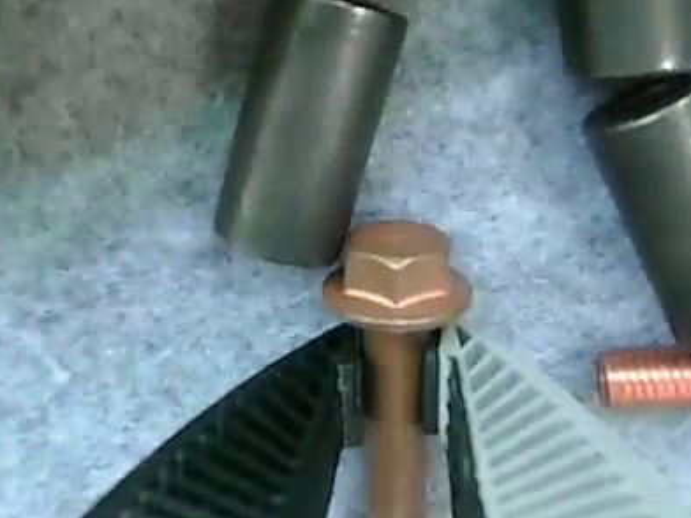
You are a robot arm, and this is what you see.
(1) I want to know how far the spot at pixel (118, 189) is from the camera.
Solution: 11.2 centimetres
(2) What's the distance to the bolt seen at (399, 279) from the camera position?
Solution: 10.2 centimetres
(3) How far into the scene is the spot at pixel (378, 434), counting from the camera?
Solution: 11.8 centimetres
(4) Distance from camera to the spot at pixel (577, 302): does it exceed 20 centimetres? True or false?
Solution: false
